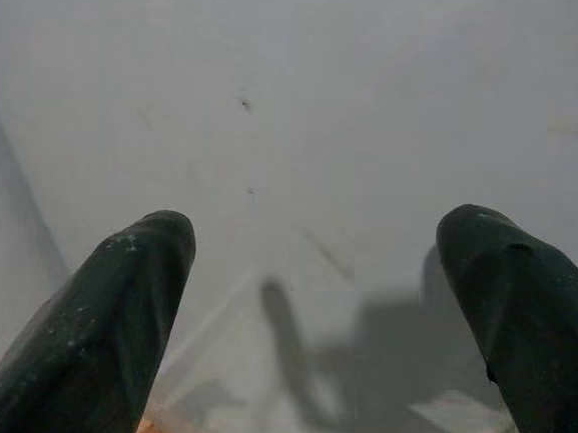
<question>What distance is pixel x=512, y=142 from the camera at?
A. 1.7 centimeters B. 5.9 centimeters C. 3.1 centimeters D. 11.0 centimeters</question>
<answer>D</answer>
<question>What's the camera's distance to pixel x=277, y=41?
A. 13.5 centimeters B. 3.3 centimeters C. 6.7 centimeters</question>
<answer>A</answer>
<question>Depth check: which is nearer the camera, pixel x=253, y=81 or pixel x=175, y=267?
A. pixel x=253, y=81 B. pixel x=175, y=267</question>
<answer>B</answer>
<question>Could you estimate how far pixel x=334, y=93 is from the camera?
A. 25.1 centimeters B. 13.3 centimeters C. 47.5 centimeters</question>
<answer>B</answer>
